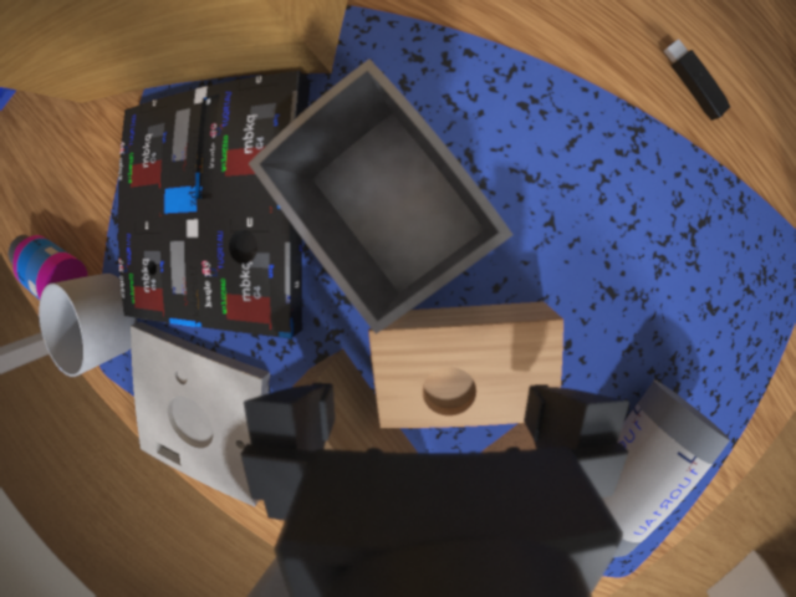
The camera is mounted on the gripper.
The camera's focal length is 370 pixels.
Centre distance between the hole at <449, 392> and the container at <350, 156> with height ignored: 8.6 cm
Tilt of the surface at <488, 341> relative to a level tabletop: 0°
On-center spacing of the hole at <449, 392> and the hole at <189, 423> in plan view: 17.5 cm
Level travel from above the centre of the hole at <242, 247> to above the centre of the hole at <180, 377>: 10.1 cm
